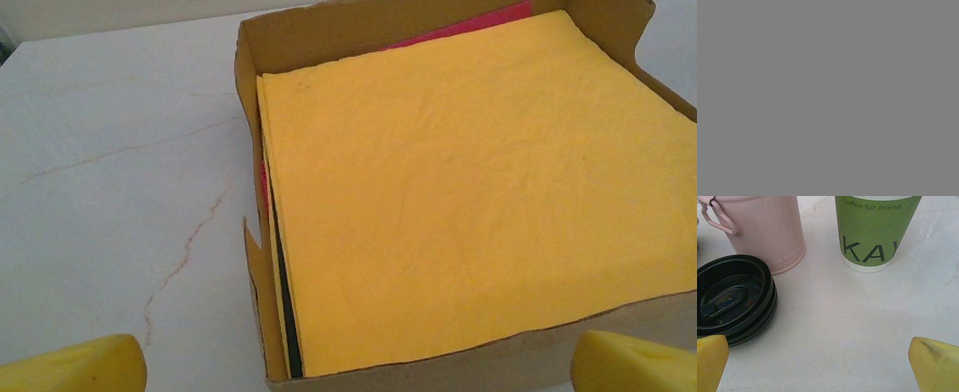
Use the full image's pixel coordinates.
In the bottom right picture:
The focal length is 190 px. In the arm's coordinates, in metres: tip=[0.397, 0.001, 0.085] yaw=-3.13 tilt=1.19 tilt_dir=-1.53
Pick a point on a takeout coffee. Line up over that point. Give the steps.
Takeout coffee: pixel (879, 228)
Going straight down, the gripper lands at: (825, 380)
Error right in the image ≈ 0.053 m
Error up in the image ≈ 0.106 m
Image right, in the arm's axes = (cos(yaw), sin(yaw)) = (cos(-3.13), sin(-3.13)) = (-1.000, -0.012)
Image up, in the arm's axes = (-sin(yaw), cos(yaw)) = (0.012, -1.000)
Move = error right × image right + error up × image up = 0.053 × (-1.000, -0.012) + 0.106 × (0.012, -1.000) = (-0.052, -0.107) m
Target = tip + move = (0.397, 0.001) + (-0.052, -0.107) = (0.345, -0.106) m
Length of the move = √((-0.052)² + (-0.107)²) = 0.119 m
Lined up before moving (within 0.02 m)? 0.119 ≥ 0.02, so no
